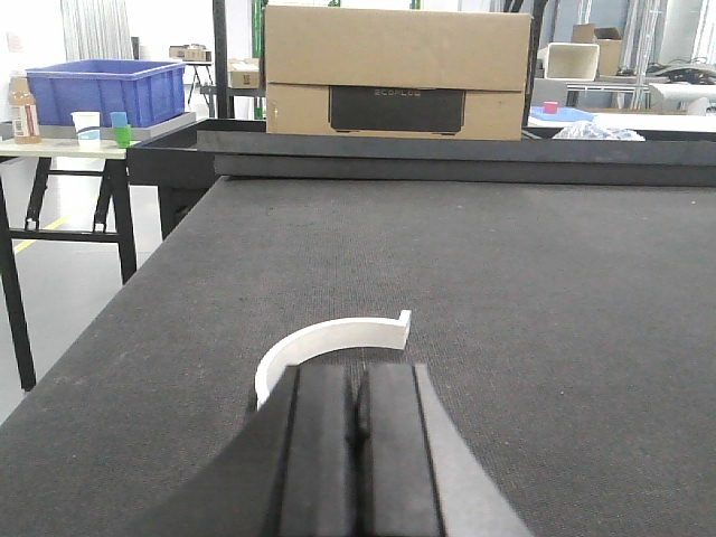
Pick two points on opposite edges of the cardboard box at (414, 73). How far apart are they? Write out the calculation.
Actual size ≈ 47.0 cm
Edge pixels: (265, 69), (526, 77)
Size in pixels = sqrt((526 - 265)^2 + (77 - 69)^2) = 261 px
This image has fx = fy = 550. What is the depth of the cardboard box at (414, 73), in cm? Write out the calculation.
Distance = focal length * actual size / size in pixels = 550 * 47.0 / 261 = 99.0 cm
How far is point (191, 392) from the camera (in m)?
0.394
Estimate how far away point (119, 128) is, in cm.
150.9
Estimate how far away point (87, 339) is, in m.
0.468
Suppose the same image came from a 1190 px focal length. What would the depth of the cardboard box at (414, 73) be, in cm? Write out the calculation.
Distance = focal length * actual size / size in pixels = 1190 * 47.0 / 261 = 214.3 cm
